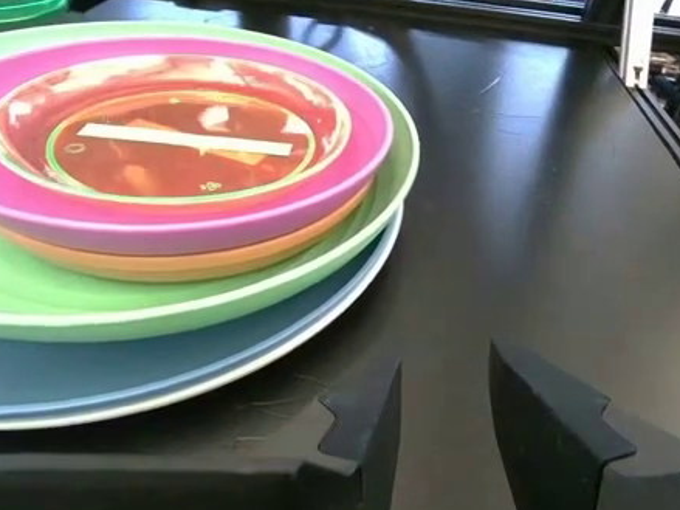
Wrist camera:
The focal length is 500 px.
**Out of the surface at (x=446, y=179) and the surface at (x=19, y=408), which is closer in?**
surface at (x=19, y=408)

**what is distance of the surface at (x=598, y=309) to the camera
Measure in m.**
0.225

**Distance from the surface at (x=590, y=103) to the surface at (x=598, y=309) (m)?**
0.239

